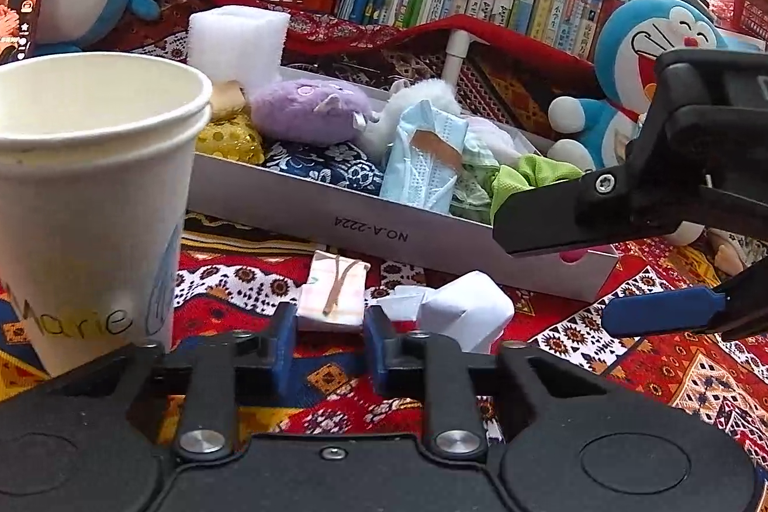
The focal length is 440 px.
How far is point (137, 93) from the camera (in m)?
0.124
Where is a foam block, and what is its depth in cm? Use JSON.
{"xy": [237, 40], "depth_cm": 24.3}
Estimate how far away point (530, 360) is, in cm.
8.7
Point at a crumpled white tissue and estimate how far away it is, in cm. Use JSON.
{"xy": [459, 309], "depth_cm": 15.5}
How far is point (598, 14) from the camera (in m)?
0.464
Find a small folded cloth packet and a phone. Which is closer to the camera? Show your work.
Small folded cloth packet: pixel (336, 291), depth ≈ 17.4 cm
Phone: pixel (3, 5), depth ≈ 26.7 cm
Compare the depths: 17.4 < 26.7
Closer: small folded cloth packet
